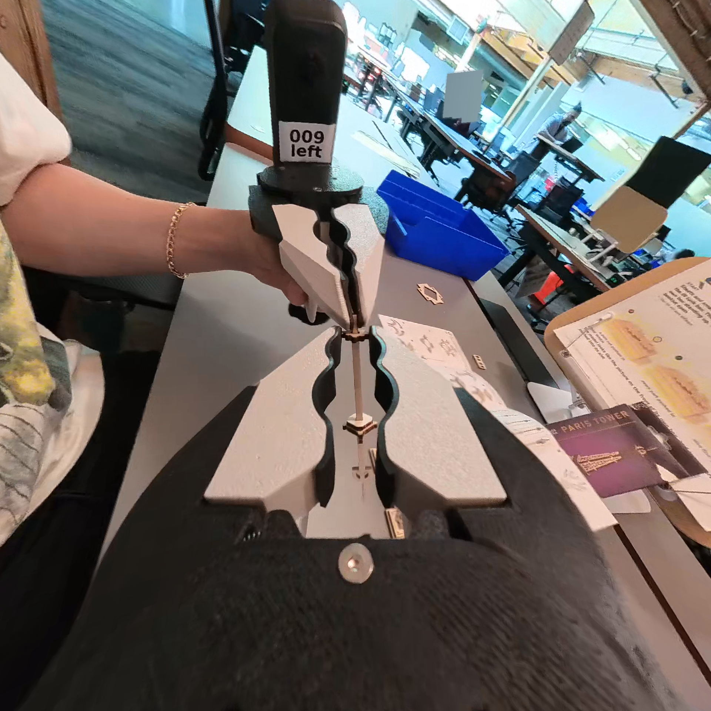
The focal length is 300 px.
closer one? the thin wooden spire at 357,381 / the punched-out sheet at 423,346 The thin wooden spire.
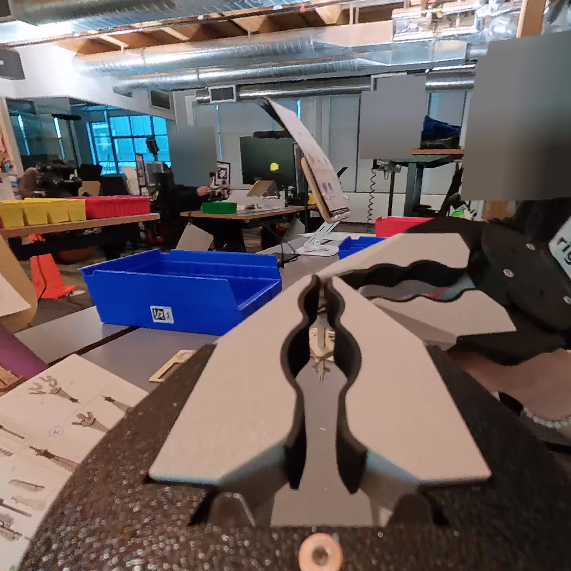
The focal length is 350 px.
closer one? the grey table at 117,346 / the spot at 341,356 The spot at 341,356.
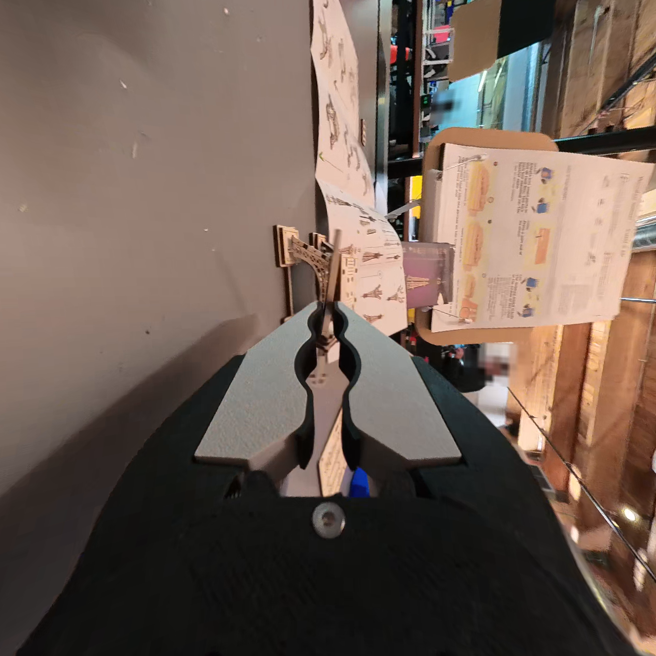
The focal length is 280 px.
closer one? the part-built tower at 309,256 / the thin flat wooden strip at 332,273 The thin flat wooden strip.
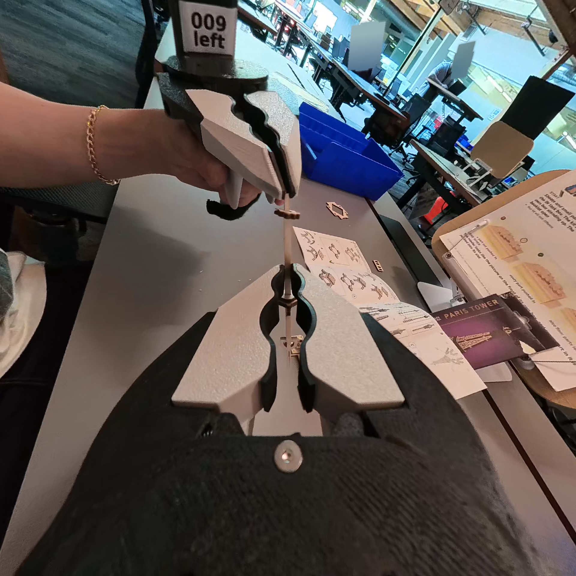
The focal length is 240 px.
closer one? the clipboard at 514,249 / the blue bin at 343,156 The clipboard.
